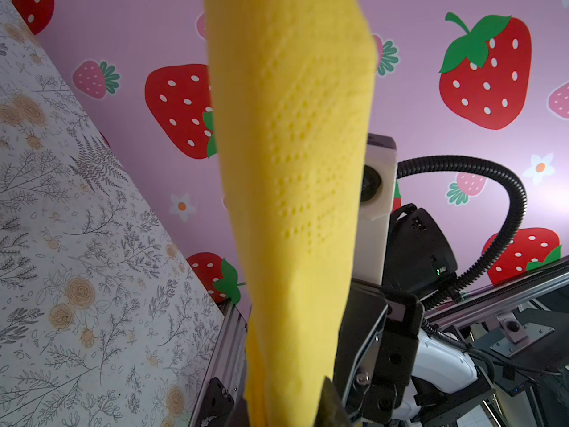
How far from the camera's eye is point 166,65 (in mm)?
586

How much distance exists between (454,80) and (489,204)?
25.8 centimetres

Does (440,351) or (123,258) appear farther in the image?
(123,258)

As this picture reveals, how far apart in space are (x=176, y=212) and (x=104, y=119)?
0.224 meters

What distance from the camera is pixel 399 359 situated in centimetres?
17.4

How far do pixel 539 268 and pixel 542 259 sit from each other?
0.021 m

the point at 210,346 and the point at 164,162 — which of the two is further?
the point at 164,162

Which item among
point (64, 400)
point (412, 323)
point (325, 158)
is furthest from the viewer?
point (64, 400)

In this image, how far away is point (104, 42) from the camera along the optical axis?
581 millimetres

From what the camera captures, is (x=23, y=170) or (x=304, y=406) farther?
(x=23, y=170)

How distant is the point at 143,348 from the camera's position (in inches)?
17.19

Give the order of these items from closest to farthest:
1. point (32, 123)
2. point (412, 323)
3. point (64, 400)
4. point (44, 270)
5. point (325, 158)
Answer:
point (325, 158) → point (412, 323) → point (64, 400) → point (44, 270) → point (32, 123)

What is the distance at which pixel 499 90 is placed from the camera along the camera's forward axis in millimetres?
559

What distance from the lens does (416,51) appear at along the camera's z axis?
0.549 metres

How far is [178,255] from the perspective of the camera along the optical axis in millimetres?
626

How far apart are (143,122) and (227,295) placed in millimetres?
409

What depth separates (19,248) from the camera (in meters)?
0.342

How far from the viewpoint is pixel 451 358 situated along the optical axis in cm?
37.3

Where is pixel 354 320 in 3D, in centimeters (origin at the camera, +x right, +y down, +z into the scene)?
(3.5, 5.0, 14.7)

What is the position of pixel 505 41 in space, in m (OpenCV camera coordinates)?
(0.396, -0.287, 0.534)

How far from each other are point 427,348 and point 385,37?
49.0 cm

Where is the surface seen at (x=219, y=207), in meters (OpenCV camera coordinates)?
(-0.145, -0.011, 0.668)

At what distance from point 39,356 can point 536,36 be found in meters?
0.853
